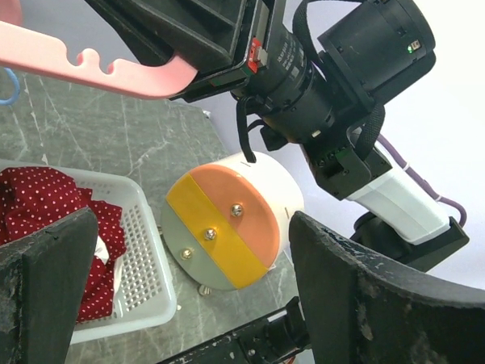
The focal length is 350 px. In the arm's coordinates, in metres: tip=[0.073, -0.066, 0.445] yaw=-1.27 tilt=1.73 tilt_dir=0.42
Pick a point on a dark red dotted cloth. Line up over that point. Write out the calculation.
Dark red dotted cloth: pixel (32, 196)
Going straight down, the gripper lands: below the image
Offset right in the image ≈ -0.056 m
Offset up in the image ≈ 0.224 m
Image right, in the arm's axes = (cos(yaw), sin(yaw)) = (cos(-1.27), sin(-1.27)) = (0.296, -0.955)
Image up, in the arm's axes = (-sin(yaw), cos(yaw)) = (0.955, 0.296)
Move = offset right × image right + offset up × image up = -0.056 × (0.296, -0.955) + 0.224 × (0.955, 0.296) = (0.197, 0.120) m
Goal = tip + move = (0.073, -0.066) + (0.197, 0.120) = (0.270, 0.054) m
Length of the move = √(0.197² + 0.120²) = 0.231 m
Lined up already (within 0.02 m)? 0.231 ≥ 0.02, so no
